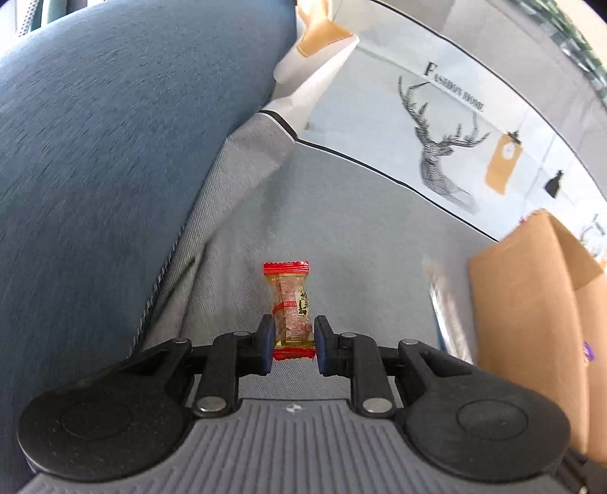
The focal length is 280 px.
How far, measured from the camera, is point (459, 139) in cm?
40.0

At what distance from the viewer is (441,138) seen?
0.402 meters

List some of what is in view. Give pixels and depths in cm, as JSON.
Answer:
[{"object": "grey woven cloth", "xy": [364, 213], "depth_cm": 29.4}, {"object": "brown cardboard box", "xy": [531, 304], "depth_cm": 20.3}, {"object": "red-ended candy", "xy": [290, 304], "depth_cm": 15.6}, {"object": "blue cushion", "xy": [113, 133], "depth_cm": 8.8}]

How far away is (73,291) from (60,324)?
0.013m

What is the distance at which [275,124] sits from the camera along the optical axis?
20.2 centimetres

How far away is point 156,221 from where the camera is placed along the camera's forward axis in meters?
0.128

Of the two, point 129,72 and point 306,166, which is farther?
point 306,166

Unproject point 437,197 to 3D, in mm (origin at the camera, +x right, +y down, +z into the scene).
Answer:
(200, -81, 359)

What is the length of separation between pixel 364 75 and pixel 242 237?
1.087 ft

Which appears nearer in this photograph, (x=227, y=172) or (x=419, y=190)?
(x=227, y=172)

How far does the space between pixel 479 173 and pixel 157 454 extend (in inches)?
21.74

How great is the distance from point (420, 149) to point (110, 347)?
0.462 metres

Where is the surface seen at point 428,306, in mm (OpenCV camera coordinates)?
(136, 54, 264)

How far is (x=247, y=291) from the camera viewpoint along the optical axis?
21.5 cm

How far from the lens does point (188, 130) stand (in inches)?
5.25

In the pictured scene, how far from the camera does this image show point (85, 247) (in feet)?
0.262

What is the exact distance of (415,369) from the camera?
7.4 cm

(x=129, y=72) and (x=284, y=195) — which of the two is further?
(x=284, y=195)
